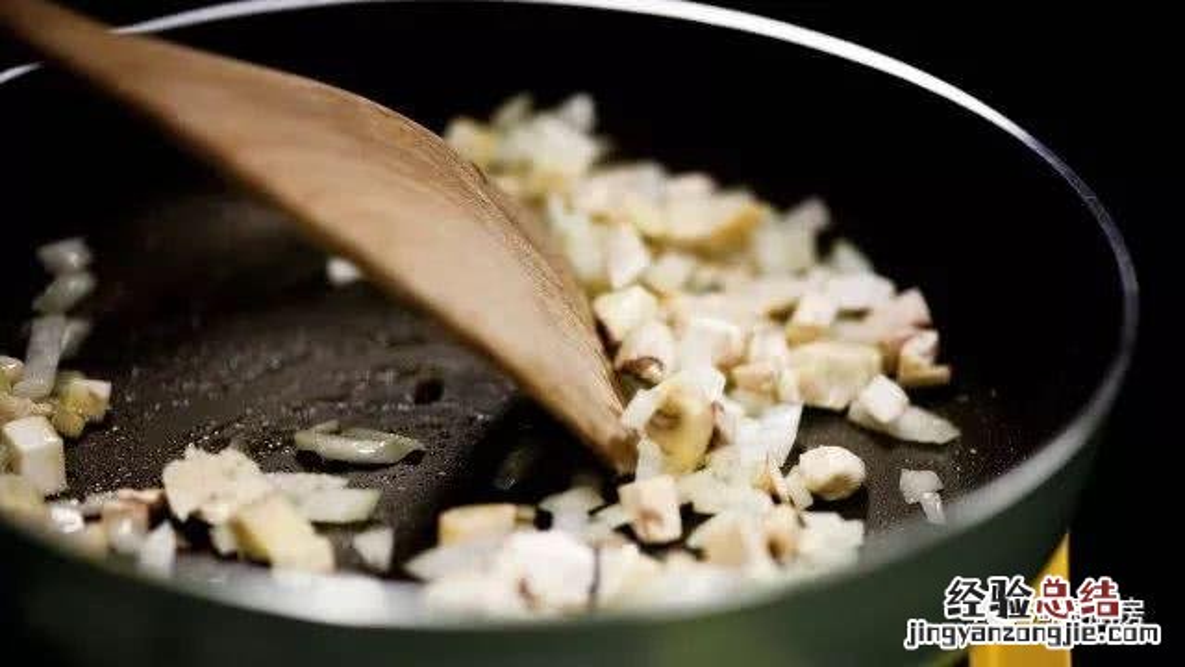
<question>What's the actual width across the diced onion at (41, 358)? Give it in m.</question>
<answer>Just about 0.006 m.</answer>
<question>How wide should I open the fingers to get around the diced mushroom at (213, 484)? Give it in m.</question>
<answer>Maybe 0.011 m.</answer>
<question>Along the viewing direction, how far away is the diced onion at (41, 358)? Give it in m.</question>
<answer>I'd estimate 0.375 m.</answer>
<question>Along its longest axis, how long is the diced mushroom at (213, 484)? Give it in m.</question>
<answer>It measures roughly 0.016 m.</answer>
